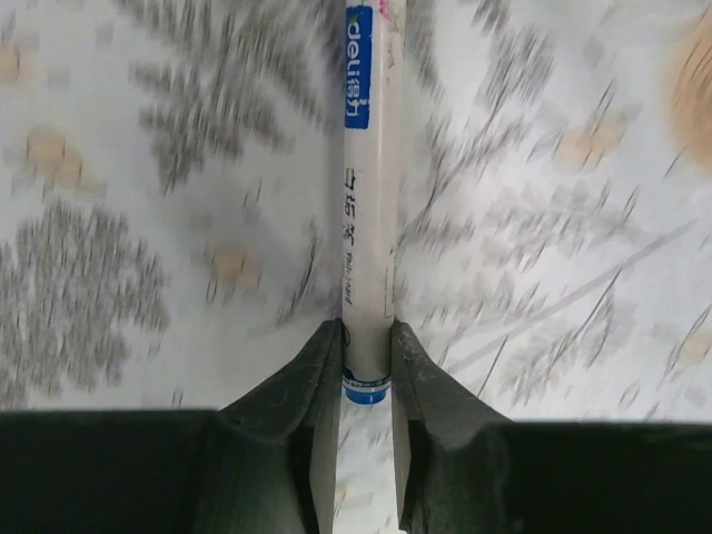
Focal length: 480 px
**Give the pixel coordinates of a white marker. Answer 'NOT_FOUND' if you can't see it.**
(368, 200)

